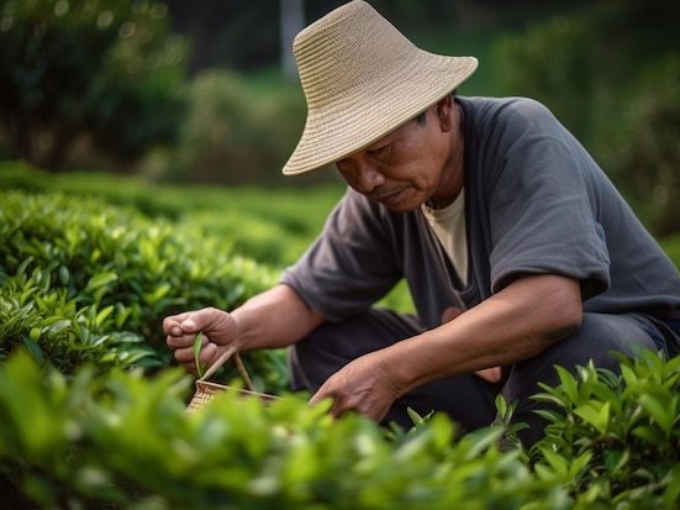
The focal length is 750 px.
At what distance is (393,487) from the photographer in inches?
47.2

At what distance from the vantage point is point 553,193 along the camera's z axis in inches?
87.8

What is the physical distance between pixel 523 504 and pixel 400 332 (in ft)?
5.40

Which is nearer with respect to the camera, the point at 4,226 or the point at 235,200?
the point at 4,226

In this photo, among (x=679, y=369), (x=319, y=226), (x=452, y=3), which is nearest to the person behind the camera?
(x=679, y=369)

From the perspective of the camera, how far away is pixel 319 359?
10.1 feet

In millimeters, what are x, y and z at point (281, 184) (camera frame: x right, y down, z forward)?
(-1962, -2378, 25436)

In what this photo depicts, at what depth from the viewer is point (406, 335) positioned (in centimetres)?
319

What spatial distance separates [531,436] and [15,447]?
1.54 m

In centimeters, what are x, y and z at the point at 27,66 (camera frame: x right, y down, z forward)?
(-406, -246, 973)

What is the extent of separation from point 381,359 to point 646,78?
1357 cm

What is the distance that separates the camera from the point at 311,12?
3192 cm

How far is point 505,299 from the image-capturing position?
6.96ft

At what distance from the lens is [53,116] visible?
1068 centimetres

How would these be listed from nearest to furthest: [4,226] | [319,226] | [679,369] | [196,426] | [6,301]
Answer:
[196,426] → [679,369] → [6,301] → [4,226] → [319,226]

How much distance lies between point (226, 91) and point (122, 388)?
23637 millimetres

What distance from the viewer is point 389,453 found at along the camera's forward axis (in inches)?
53.1

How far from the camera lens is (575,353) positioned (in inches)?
87.7

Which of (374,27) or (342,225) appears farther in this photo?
(342,225)

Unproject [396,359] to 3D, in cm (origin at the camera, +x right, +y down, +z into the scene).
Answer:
(16, 29, 210)

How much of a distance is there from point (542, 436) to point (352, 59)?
130 cm

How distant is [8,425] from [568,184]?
1.68m

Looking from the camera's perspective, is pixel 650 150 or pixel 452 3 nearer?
pixel 650 150
